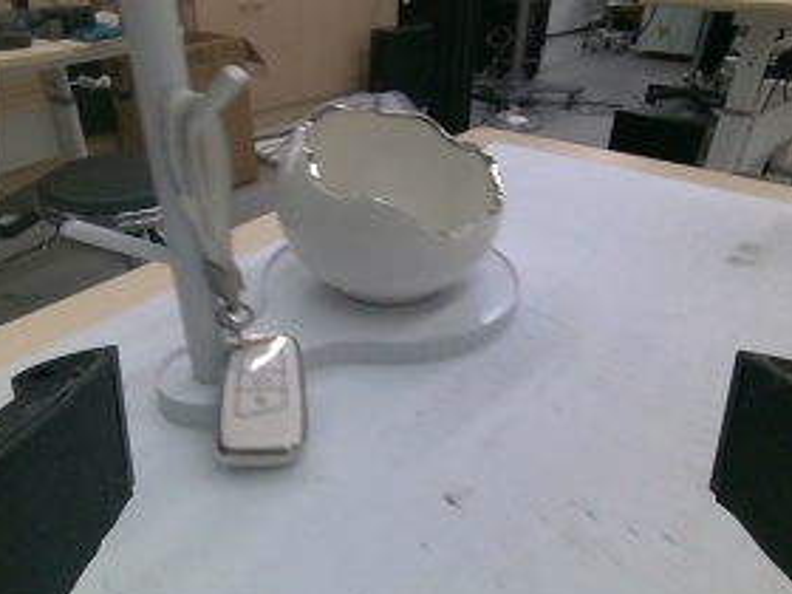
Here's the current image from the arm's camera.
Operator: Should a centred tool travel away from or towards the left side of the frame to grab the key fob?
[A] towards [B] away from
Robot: A
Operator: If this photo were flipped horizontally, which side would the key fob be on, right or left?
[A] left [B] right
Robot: B
